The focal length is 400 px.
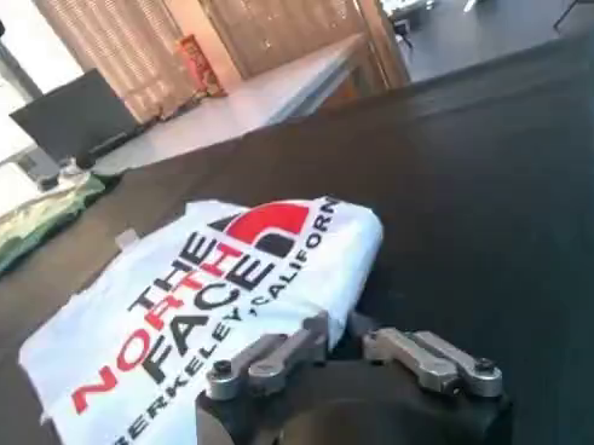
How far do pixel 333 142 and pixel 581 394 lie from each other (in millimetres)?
405

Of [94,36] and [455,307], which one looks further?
[94,36]

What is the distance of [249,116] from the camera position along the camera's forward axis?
91.2cm

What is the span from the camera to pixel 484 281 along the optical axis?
0.689ft

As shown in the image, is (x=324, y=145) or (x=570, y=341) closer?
(x=570, y=341)

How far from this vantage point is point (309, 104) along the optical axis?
0.90 m

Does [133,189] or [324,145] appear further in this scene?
[133,189]

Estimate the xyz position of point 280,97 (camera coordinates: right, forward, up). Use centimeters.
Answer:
(-3.8, 92.9, 29.1)

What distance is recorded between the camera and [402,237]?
0.911 ft

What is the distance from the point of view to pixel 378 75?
1.13 m

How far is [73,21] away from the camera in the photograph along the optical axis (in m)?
1.60

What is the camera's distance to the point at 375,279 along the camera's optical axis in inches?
10.02

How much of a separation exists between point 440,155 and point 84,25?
173.4 cm

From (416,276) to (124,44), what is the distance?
69.24 inches

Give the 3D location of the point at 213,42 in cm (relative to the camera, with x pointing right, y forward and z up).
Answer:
(-31.8, 154.0, 68.8)

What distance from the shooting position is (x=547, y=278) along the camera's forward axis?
191 mm

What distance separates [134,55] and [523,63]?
159.7cm

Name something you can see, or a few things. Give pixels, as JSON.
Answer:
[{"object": "T-shirt", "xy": [209, 278]}]
